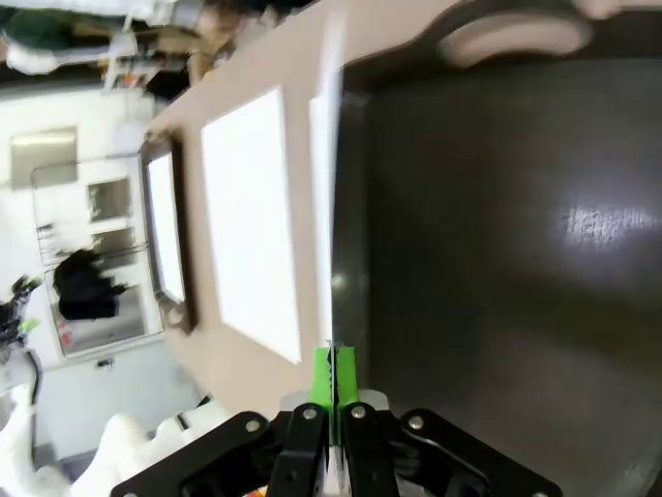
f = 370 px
1. Where along the depth axis is the spot at pixel column 12, row 221, counting from the camera?
302.0 centimetres
2. farther from camera: the spot at pixel column 514, row 359 or the spot at pixel column 221, row 369?
the spot at pixel column 221, row 369
3. Between the spot at pixel column 116, row 289 and the spot at pixel column 34, row 213, which is at greater depth?
the spot at pixel column 116, row 289
4. If I'm looking through this camera, how far away is the spot at pixel column 371, row 407?
11.3 centimetres
